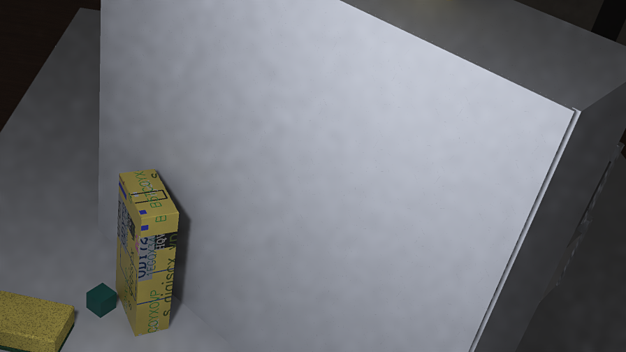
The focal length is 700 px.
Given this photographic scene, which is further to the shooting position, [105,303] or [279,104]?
[105,303]

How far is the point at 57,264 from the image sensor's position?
0.88 meters

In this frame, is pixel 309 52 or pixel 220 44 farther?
pixel 220 44

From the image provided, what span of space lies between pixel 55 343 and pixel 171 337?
0.13 m

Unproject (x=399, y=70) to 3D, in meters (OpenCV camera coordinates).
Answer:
(0.067, -0.082, 0.539)

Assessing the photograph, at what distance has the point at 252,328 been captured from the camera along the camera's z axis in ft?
2.57

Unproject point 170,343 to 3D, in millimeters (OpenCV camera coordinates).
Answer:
(-165, 194, 809)

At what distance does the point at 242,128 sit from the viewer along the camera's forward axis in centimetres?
68.3

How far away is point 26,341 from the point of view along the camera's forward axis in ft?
2.45

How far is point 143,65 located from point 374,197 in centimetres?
31.6

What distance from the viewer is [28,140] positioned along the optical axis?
1.09 m

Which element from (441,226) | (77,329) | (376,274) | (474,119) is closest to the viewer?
(474,119)

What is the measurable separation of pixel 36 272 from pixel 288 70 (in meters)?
0.46

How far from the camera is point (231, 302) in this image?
2.603 feet

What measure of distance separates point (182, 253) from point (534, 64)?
0.48 m

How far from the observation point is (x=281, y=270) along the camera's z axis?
714 mm

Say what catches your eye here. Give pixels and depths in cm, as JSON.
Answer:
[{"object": "box", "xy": [145, 250], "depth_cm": 73.9}, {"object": "cube", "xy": [101, 299], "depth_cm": 81.2}]

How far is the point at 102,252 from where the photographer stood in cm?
91.3
